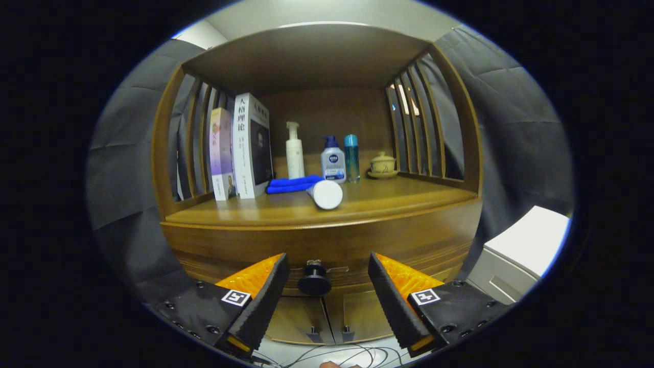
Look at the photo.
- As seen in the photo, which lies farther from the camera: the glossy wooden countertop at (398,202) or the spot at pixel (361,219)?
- the glossy wooden countertop at (398,202)
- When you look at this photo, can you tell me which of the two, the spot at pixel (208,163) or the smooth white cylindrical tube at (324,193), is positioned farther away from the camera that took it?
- The spot at pixel (208,163) sits farther back.
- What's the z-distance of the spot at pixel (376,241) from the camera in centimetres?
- Maybe 18.4 cm.
